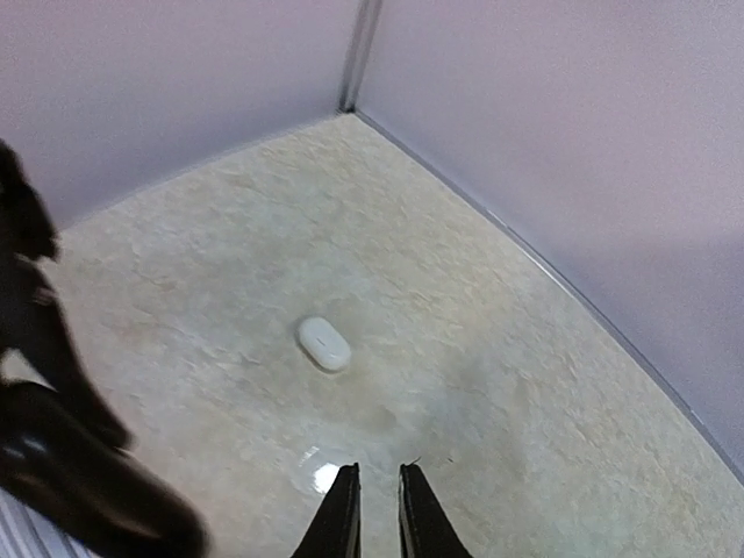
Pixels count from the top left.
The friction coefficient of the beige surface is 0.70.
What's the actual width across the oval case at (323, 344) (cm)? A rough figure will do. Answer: 4 cm
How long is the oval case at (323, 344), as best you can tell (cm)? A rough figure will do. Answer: 7 cm
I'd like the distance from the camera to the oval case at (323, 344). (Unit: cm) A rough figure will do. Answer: 42 cm
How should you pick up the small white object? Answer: Close the gripper gently across its narrower sides, since its smooth, rounded surface could slip.
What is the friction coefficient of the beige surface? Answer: 0.70
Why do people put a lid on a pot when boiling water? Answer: A lid traps heat and steam, so the water boils sooner.
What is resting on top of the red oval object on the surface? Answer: Nothing, and the oval object is white.
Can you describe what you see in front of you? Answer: A small white rounded object lies on a beige, stone-patterned surface with pale walls behind it, while dark gripper tips show at the bottom and a blurry dark object is on the left.
